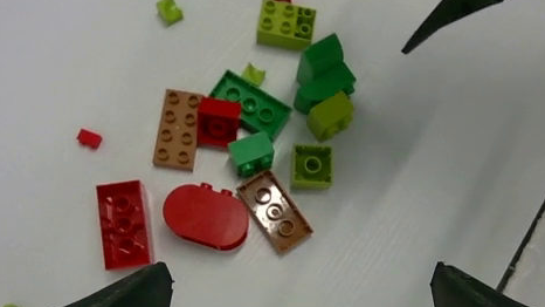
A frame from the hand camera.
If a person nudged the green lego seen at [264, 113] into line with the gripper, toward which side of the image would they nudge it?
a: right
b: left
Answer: a
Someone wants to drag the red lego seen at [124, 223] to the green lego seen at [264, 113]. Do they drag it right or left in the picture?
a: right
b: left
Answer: a
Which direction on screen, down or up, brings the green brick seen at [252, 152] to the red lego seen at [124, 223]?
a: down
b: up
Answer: a
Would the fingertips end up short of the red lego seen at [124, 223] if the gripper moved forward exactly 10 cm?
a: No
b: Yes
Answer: b
